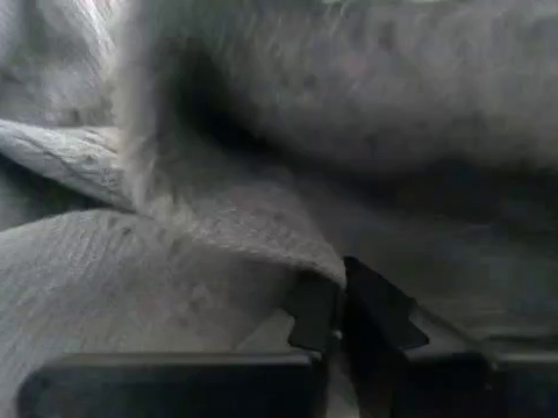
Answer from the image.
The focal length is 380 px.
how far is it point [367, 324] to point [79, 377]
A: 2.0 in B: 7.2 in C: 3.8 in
A
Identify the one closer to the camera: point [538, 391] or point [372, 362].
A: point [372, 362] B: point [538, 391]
B
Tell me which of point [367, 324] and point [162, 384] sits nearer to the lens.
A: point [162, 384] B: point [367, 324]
A
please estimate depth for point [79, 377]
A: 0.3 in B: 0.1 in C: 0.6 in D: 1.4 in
D
